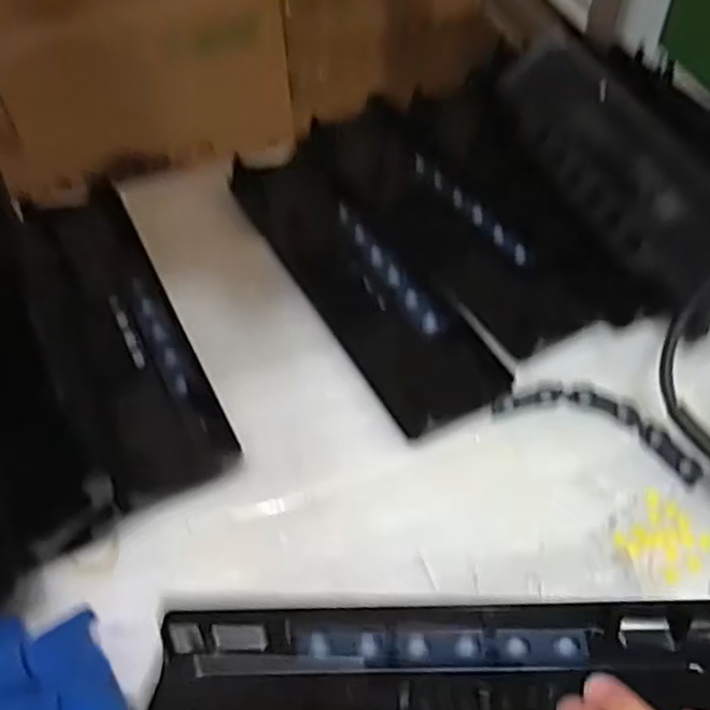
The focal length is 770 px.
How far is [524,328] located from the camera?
1.499ft

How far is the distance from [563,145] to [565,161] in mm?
12

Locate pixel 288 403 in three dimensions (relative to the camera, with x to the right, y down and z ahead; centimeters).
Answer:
(-3.7, 2.9, 42.5)

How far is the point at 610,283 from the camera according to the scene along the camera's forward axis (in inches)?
18.30

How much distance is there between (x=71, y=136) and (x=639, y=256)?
79.3 centimetres

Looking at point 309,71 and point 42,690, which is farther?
point 309,71

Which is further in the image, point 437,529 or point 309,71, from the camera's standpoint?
point 309,71

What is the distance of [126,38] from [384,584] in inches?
32.82

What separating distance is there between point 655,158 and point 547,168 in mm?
72

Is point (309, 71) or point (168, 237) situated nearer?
point (168, 237)

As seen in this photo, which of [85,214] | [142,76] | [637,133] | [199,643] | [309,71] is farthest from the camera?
[309,71]

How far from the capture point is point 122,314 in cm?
47.7

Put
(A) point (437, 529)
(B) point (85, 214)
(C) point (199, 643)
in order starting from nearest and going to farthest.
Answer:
(C) point (199, 643) < (A) point (437, 529) < (B) point (85, 214)

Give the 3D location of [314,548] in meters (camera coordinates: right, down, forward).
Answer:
(-0.020, 0.098, 0.375)

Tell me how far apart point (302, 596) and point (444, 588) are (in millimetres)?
69

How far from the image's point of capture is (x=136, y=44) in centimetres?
98.8

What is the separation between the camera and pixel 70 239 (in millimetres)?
528

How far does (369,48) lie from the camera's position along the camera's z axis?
1150 millimetres

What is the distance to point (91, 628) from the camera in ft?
1.14

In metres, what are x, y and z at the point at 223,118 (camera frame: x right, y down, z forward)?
(-0.174, -0.303, 1.074)

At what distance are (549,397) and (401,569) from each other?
131mm

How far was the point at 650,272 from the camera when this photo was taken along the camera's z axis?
45.6 centimetres

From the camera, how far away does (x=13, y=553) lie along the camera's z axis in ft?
1.16
